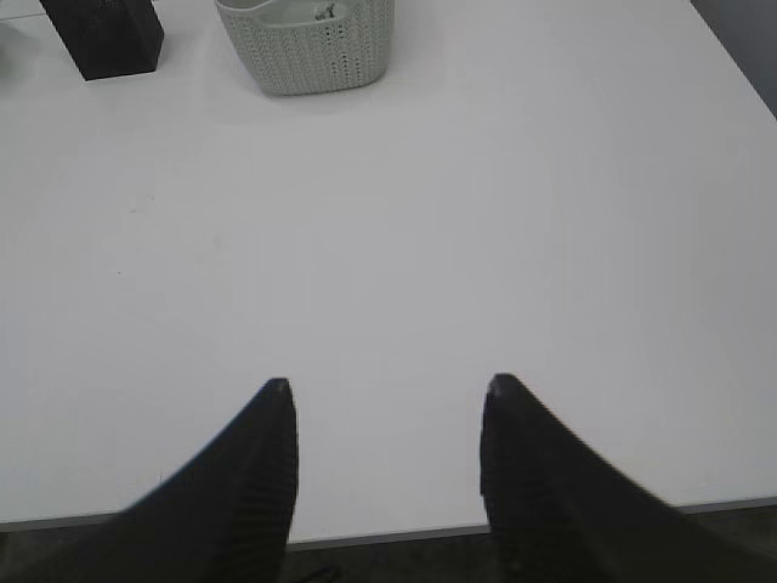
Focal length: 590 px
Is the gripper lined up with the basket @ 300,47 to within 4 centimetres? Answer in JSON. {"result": false}
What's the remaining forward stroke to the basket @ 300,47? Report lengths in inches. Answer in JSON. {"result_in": 17.1}
